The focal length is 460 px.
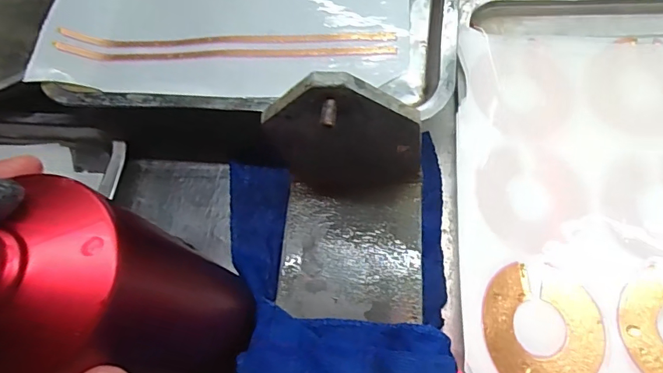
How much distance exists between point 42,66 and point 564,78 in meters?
0.405

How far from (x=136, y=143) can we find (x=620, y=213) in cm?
37.2

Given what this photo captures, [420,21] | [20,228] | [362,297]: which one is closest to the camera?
[20,228]

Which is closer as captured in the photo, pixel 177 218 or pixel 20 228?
pixel 20 228

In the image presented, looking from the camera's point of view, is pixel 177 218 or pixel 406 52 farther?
pixel 177 218

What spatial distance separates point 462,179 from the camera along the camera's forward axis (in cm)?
32.1

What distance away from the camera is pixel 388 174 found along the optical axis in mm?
334

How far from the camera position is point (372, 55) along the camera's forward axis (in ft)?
1.121

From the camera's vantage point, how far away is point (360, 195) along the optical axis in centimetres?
34.4

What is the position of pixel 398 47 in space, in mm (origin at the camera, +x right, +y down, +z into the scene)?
(52, -106, 341)

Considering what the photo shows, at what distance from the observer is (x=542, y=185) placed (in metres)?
0.326

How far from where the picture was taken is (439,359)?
26.8cm

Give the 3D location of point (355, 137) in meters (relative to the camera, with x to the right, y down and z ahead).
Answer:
(0.017, -0.032, 0.297)

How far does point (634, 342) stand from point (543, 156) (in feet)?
0.460

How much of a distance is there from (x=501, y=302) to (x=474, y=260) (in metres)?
0.031

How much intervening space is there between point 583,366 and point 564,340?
0.74 inches

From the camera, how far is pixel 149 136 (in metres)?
0.384

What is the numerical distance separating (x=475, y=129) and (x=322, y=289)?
16.2 cm

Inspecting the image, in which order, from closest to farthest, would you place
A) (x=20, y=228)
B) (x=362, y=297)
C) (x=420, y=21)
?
(x=20, y=228) < (x=362, y=297) < (x=420, y=21)

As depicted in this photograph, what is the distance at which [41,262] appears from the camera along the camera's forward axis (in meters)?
0.171

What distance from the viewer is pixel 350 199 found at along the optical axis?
1.132 ft

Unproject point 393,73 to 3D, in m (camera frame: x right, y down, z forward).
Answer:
(0.047, -0.084, 0.334)

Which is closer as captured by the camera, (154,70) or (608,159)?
(608,159)
